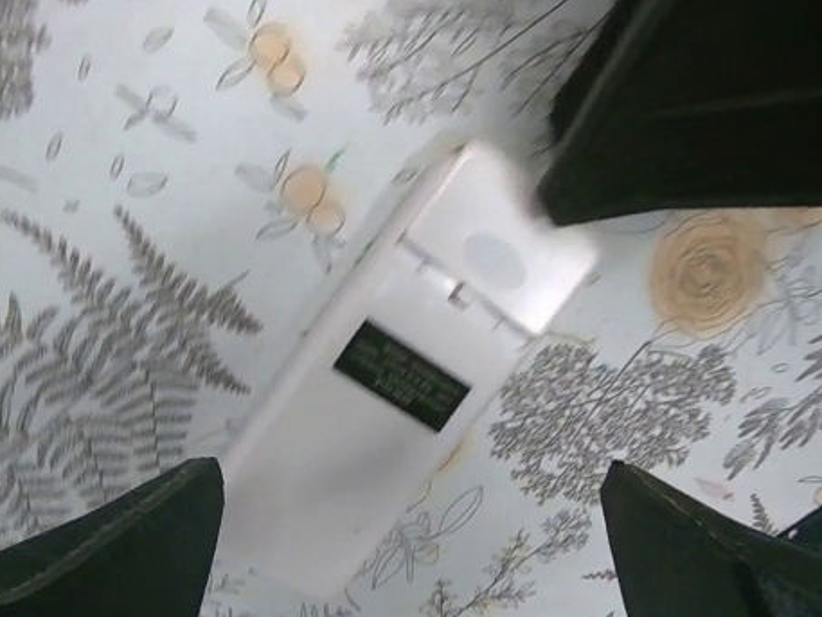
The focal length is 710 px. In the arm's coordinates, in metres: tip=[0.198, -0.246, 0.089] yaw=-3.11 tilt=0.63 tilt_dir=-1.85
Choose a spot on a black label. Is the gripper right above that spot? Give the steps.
Black label: at (387, 367)
Where the gripper would land: (375, 408)
Offset right in the picture: about 0.004 m
Offset up in the picture: about 0.012 m
Picture right, in the arm's axes = (cos(yaw), sin(yaw)) = (cos(-3.11), sin(-3.11)) = (-1.000, -0.032)
Picture up, in the arm's axes = (-sin(yaw), cos(yaw)) = (0.032, -1.000)
Move = offset right * picture right + offset up * picture up = 0.004 * (-1.000, -0.032) + 0.012 * (0.032, -1.000) = (-0.004, -0.012) m
Target = tip + move = (0.198, -0.246) + (-0.004, -0.012) = (0.194, -0.258) m
Length of the move = sqrt((-0.004)^2 + (-0.012)^2) = 0.013 m
Lined up (within 0.02 m)? 0.013 < 0.02, so yes
